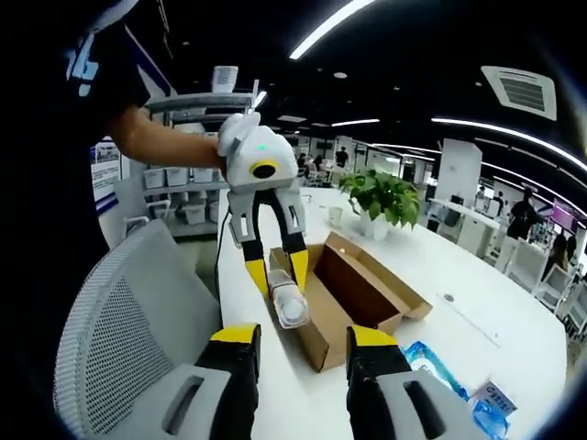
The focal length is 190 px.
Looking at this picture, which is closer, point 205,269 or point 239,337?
point 239,337

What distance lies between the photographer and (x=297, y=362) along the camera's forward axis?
10.99 inches

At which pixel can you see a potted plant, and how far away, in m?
(385, 193), 0.700 m

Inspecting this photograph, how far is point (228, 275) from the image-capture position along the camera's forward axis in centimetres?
48.9

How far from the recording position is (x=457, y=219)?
3426 millimetres

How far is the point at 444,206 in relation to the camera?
3628 millimetres

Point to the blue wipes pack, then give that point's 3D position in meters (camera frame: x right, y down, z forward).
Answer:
(432, 361), at (0.229, 0.222, 0.229)

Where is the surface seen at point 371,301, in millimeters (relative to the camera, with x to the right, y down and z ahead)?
(139, 131, 354)

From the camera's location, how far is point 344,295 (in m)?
0.43

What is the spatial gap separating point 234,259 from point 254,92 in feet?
6.76

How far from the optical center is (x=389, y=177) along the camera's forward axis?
694mm

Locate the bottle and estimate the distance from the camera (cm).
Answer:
(289,307), 15.4 cm

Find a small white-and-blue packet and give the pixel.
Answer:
(492, 398)

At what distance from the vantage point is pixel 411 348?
0.853ft

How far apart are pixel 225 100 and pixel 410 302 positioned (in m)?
2.63

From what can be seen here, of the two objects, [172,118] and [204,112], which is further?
[204,112]

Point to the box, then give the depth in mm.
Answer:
(362, 294), 378 mm

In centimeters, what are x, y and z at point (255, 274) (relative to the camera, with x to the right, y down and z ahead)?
(-5.0, 4.2, 20.0)

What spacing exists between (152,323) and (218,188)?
217.6cm

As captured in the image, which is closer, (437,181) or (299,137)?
(437,181)

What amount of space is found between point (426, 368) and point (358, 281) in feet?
0.77

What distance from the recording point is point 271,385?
0.23 m
